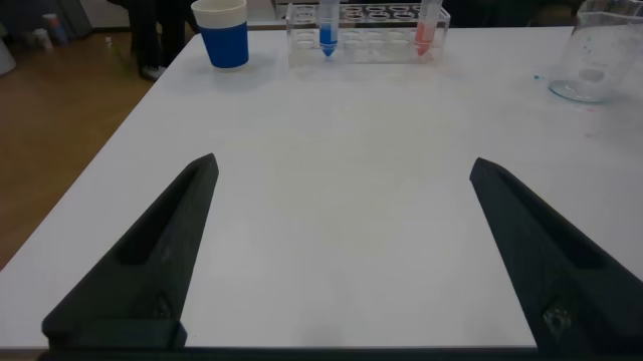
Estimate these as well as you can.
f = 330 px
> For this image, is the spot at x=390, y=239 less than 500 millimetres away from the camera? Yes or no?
Yes
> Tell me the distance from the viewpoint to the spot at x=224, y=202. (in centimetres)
The camera is 30.2 centimetres from the spot at x=224, y=202.
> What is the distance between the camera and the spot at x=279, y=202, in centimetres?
About 30.0 centimetres.
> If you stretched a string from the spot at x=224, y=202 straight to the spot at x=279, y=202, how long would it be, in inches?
approx 2.0 inches
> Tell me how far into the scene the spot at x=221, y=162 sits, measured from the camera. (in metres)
Depth: 0.342 metres.
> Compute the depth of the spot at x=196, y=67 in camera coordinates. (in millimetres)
Roughly 513 millimetres.
